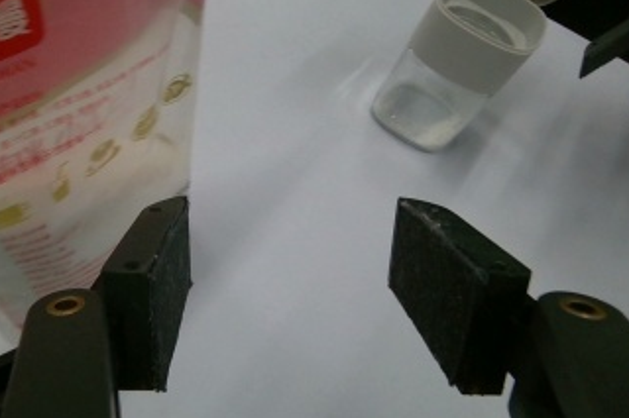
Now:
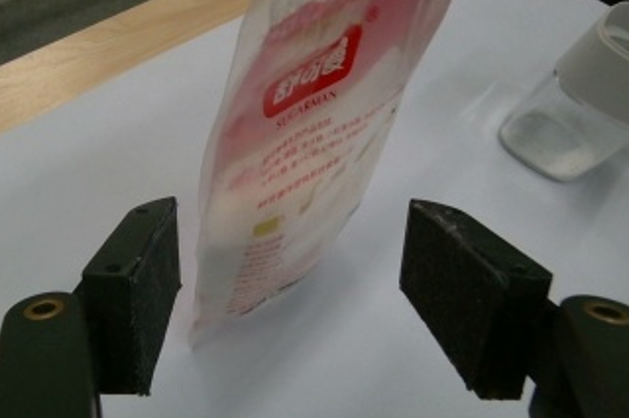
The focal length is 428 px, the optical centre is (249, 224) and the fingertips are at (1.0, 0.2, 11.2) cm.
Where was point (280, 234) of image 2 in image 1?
[39, 223]
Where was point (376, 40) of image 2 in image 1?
[70, 0]
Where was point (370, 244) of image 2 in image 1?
[228, 226]
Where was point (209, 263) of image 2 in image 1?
out of view
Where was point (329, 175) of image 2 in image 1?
[81, 155]
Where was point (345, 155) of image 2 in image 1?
[94, 133]
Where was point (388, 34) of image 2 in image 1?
out of view
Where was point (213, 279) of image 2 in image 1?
out of view
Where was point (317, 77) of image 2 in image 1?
out of view
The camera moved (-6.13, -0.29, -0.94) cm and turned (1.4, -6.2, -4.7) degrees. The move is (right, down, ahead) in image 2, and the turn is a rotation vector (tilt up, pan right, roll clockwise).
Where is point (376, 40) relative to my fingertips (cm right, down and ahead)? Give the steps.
Same point in image 1: (70, 0)
Lens distortion: small
Without the rotation = (70, 0) rotated by (-1.4, 6.2, 4.7) degrees = (141, 9)
Disparity in x = 141 - 376 = -235 px
Pixels from centre = 141 - 249 = -108 px
Depth = (focal length × move right - pixels from centre × move ahead) / disparity = (428 × (-6.13) - (-108) × (-0.94)) / (-235) = (-2623.64 - 101.52) / (-235) = -2725.16 / (-235) = 11.6 cm
Right of the camera = (x - centre x) × depth / focal length = (376 - 249) × 11.6 / 428 = 3.4 cm
Down from the camera = (y - centre y) × depth / focal length = (40 - 224) × 11.6 / 428 = -5.0 cm
Offset = (right, down, depth) - fingertips = (3.4, -5.0, 11.6) - (1.0, 0.2, 11.2) = (2.4, -5.2, 0.4) cm
Between the fingers? no
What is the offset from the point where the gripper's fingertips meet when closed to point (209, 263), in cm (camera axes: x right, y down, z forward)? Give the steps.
Same point in image 1: out of view, so can't triangulate
Depth by eye ≈ 16.3 cm
Right of the camera = (x - centre x) × depth / focal length = (209 - 249) × 16.3 / 428 = -1.5 cm
Down from the camera = (y - centre y) × depth / focal length = (263 - 224) × 16.3 / 428 = 1.5 cm
Offset = (right, down, depth) - fingertips = (-1.5, 1.5, 16.3) - (1.0, 0.2, 11.2) = (-2.5, 1.3, 5.1) cm
Between the fingers? no
